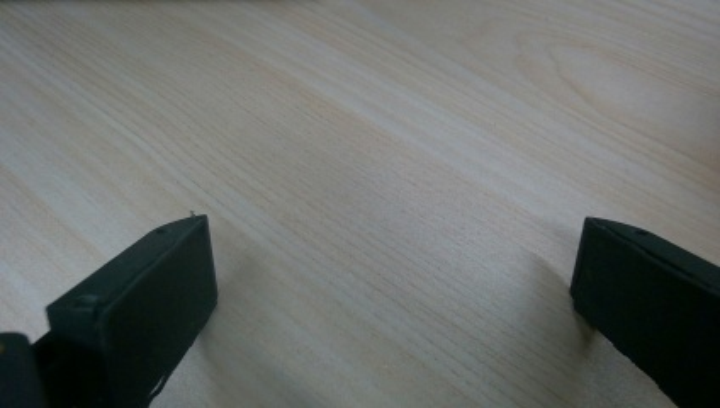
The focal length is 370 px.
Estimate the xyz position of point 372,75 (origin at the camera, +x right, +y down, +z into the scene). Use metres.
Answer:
(0.005, -0.046, 0.133)

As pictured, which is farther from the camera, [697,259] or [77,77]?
[77,77]

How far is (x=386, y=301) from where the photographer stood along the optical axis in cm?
9.7

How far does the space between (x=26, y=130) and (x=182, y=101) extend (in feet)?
0.169

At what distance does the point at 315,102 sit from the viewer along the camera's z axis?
0.417ft

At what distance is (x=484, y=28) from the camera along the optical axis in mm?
144

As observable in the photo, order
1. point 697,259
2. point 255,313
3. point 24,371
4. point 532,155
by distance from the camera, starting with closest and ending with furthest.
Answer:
point 24,371, point 697,259, point 255,313, point 532,155

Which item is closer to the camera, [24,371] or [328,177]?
[24,371]

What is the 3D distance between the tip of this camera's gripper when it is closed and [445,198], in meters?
0.019

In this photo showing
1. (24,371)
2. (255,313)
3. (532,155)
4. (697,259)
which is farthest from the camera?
(532,155)

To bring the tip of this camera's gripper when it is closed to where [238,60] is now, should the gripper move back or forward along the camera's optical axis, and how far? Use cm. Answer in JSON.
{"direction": "forward", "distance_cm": 2.4}

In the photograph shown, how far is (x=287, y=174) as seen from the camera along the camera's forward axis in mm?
114

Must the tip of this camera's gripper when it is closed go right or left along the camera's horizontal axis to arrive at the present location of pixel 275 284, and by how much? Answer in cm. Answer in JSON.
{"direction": "left", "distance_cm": 3.1}

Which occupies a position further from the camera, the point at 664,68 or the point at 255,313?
the point at 664,68

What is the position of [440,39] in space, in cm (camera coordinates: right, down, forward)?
(3.1, -6.3, 14.1)

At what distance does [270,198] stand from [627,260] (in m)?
0.089

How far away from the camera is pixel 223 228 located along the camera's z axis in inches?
4.19

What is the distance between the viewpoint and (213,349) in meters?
0.092

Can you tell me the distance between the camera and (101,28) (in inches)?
5.71

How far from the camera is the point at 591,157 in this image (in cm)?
11.7

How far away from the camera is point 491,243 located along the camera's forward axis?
0.104 meters

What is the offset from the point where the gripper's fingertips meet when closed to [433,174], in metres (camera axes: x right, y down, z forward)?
(0.014, -0.016, 0.002)

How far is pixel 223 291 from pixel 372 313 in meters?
0.040

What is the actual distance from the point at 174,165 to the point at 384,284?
0.247ft

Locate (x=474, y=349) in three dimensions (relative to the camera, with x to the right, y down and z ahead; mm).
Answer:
(29, 36, 92)

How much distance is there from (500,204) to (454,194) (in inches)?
0.54
